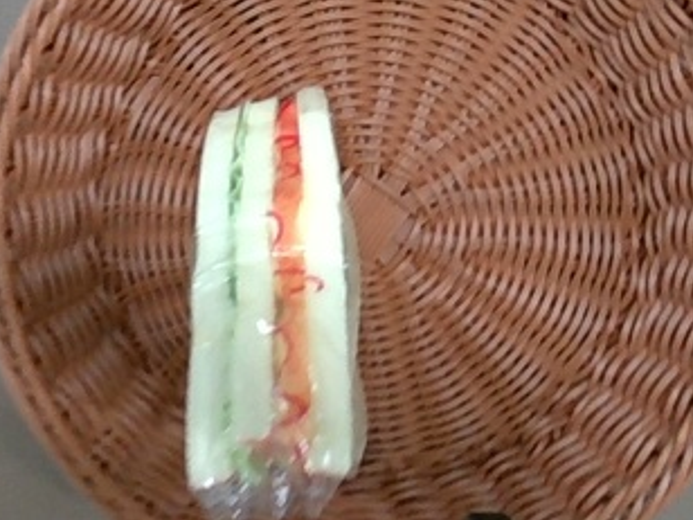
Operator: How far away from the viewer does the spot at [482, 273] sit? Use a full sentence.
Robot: The camera sees the spot at [482, 273] at a depth of 0.356 meters.
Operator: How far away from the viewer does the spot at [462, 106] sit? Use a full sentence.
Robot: The camera sees the spot at [462, 106] at a depth of 0.346 meters.
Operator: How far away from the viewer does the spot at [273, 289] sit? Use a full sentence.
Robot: The camera sees the spot at [273, 289] at a depth of 0.277 meters.
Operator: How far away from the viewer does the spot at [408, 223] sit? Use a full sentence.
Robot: The camera sees the spot at [408, 223] at a depth of 0.355 meters.
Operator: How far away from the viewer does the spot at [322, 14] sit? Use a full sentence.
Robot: The camera sees the spot at [322, 14] at a depth of 0.342 meters.
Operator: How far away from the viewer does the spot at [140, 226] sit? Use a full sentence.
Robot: The camera sees the spot at [140, 226] at a depth of 0.356 meters.
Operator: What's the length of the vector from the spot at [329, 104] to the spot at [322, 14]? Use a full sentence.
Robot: Taking depth into account, the spot at [329, 104] and the spot at [322, 14] are 0.035 meters apart.
